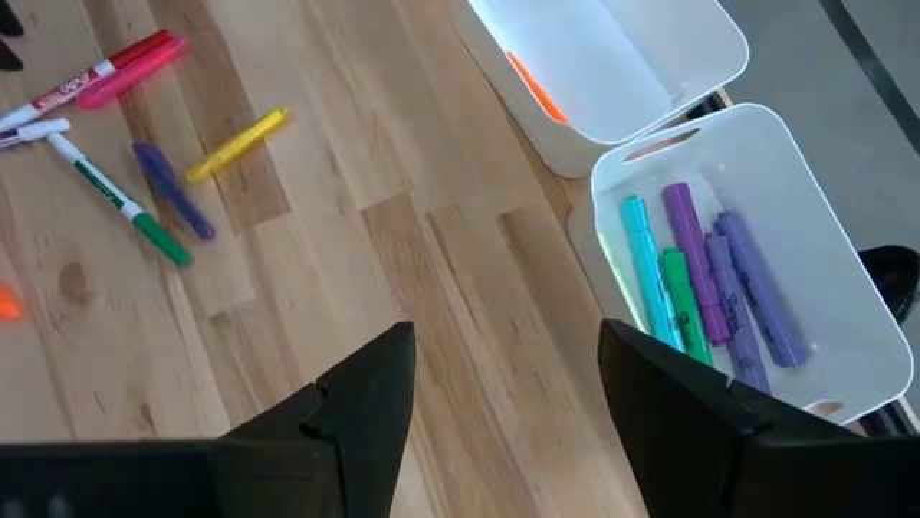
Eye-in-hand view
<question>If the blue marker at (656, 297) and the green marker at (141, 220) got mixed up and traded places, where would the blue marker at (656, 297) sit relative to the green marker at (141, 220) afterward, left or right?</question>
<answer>left</answer>
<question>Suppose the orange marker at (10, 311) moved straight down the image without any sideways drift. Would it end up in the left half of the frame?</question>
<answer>yes</answer>
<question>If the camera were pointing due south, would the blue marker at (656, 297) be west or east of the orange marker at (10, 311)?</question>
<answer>west</answer>
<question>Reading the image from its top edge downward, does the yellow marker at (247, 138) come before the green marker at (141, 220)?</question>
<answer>yes</answer>
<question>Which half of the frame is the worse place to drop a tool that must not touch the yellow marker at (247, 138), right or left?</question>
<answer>left</answer>
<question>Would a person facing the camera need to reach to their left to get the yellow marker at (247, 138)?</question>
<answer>no</answer>
